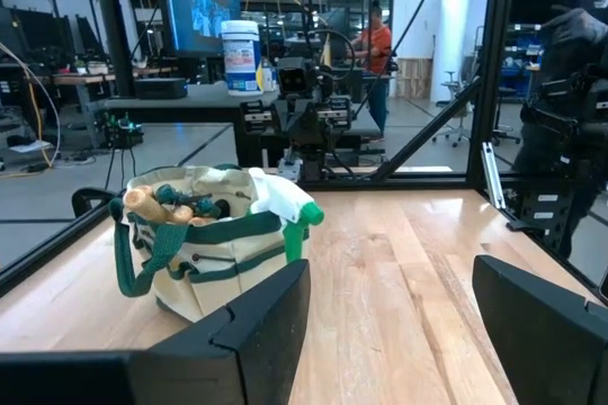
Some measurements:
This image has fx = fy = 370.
If the white label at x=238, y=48 were pushed to the wooden handle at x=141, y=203, would it move closer to the viewer or farther from the viewer? Closer
The white label wider than 13 cm? Answer yes or no. No
Holding the camera still, in which sideways direction must the wooden handle be moved to be centred in the image? Right
In the frame, which way do you look from the wooden handle to find the white label: down or up? Up
